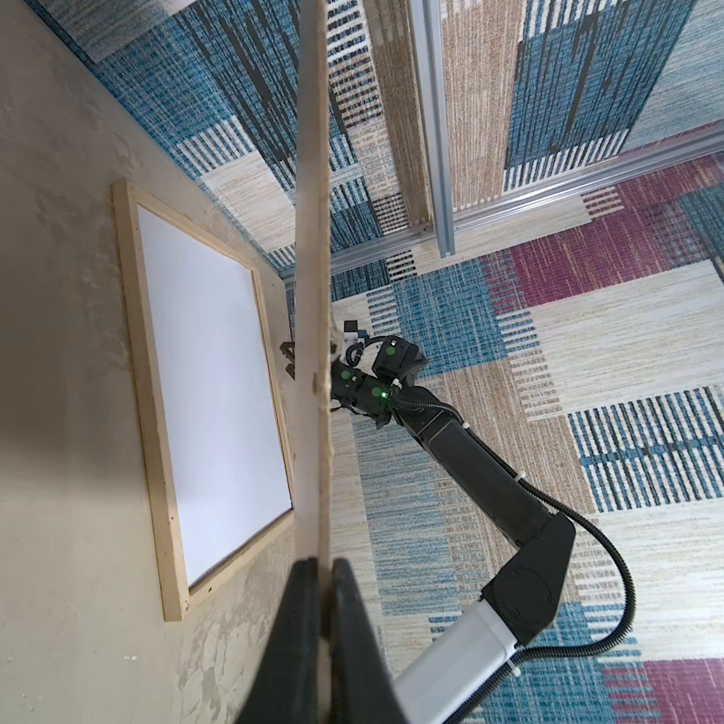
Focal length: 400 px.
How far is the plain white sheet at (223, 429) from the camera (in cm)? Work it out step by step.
True size ≈ 40.9 cm
Endpoints: (198, 240), (239, 546)
Size in the image = √((239 - 198)² + (546 - 240)²) = 309 px
Distance from the camera = focal length × true size / size in the image = 400 × 40.9 / 309 = 52.9 cm
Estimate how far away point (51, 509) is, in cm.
30.8
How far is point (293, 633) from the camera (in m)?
0.070
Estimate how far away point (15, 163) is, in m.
0.348
